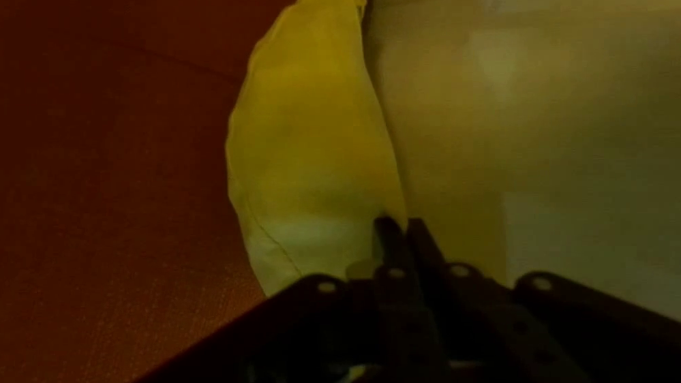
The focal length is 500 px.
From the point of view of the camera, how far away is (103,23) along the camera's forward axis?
0.250m

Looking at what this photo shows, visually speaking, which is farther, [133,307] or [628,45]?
[133,307]

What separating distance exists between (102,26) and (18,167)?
0.281ft

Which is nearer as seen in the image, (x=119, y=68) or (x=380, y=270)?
(x=380, y=270)

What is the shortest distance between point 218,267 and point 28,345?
0.336 feet

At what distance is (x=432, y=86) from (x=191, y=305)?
15.4 centimetres

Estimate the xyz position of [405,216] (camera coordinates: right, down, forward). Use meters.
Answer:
(0.022, 0.009, 0.175)

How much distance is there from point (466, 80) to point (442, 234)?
0.069m

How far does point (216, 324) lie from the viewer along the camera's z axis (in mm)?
243

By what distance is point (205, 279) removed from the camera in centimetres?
24.0

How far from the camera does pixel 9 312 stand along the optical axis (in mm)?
243

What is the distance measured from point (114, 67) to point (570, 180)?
0.219 meters

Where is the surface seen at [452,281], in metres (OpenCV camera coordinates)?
(0.028, 0.022, 0.126)

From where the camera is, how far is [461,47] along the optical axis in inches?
8.94

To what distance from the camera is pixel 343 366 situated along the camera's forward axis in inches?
4.89

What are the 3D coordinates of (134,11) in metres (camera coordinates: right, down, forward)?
(-0.104, -0.091, 0.248)

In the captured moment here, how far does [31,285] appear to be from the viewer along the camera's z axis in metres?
0.242

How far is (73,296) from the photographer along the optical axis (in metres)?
0.237

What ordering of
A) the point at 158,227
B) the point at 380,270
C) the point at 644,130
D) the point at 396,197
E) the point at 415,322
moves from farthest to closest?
the point at 158,227 → the point at 644,130 → the point at 396,197 → the point at 380,270 → the point at 415,322

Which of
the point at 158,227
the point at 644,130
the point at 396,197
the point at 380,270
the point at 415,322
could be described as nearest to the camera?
the point at 415,322

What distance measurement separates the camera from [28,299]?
24.1 centimetres

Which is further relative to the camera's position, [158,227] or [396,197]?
[158,227]

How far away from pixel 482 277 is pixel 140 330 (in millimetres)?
178
